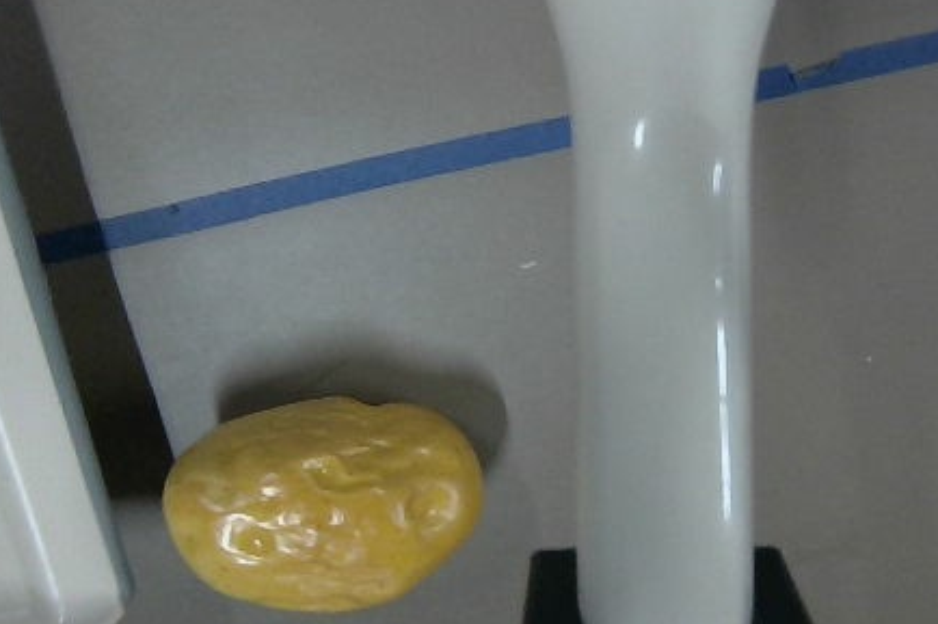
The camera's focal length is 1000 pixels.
The potato at x=325, y=502 appears at a camera distance of 11.3 inches.
Lengthwise, the potato at x=325, y=502 comes in at around 3.7 inches.
Measured across, the potato at x=325, y=502 comes to 2.5 inches.
